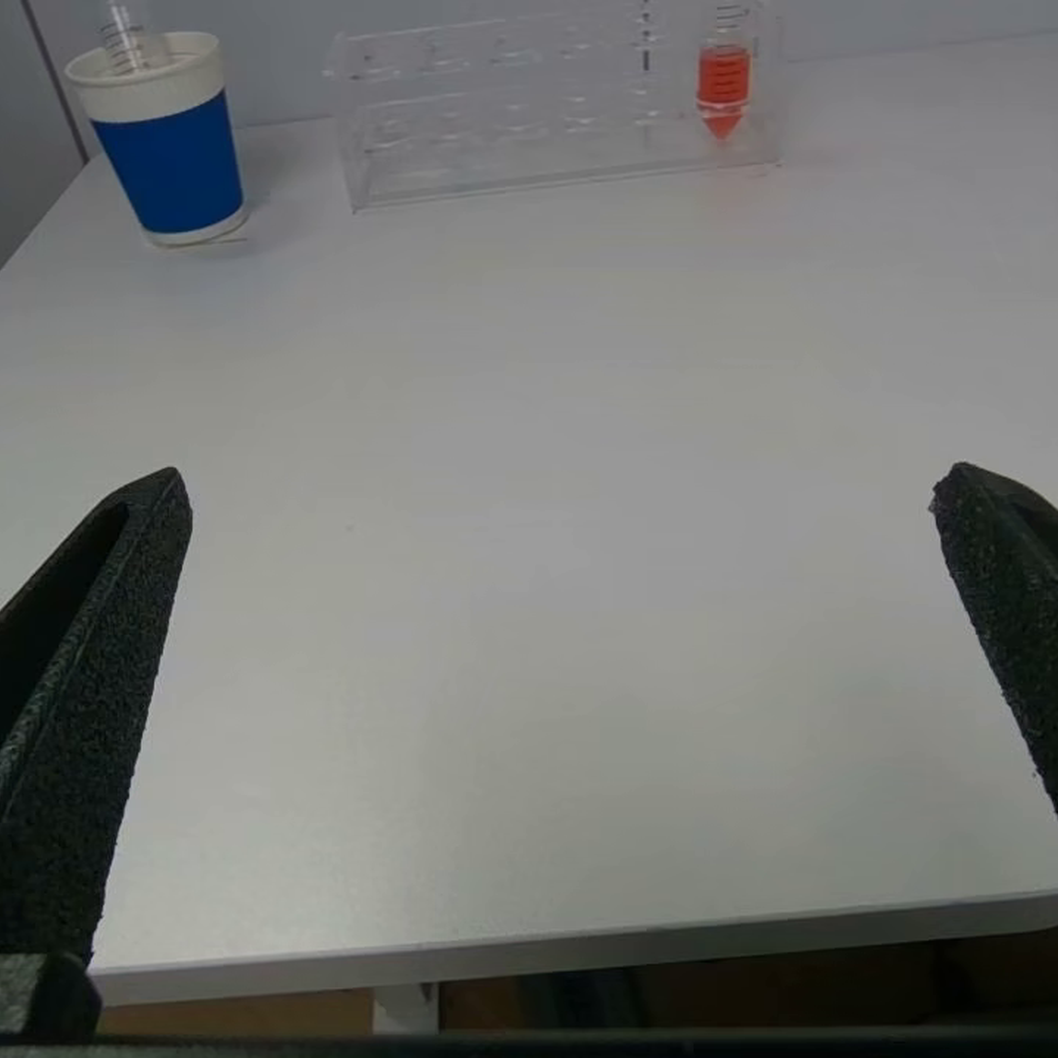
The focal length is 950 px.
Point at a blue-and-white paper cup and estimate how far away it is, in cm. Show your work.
Pixel: (156, 108)
Edge pixels: (144, 70), (183, 245)
Size in the image = √((183 - 144)² + (245 - 70)²) = 179 px
Actual size ≈ 9.0 cm
Distance = focal length × actual size / size in the image = 950 × 9.0 / 179 = 47.8 cm
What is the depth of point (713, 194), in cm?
49.5
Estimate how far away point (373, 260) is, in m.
0.482
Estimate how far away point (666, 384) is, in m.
0.370
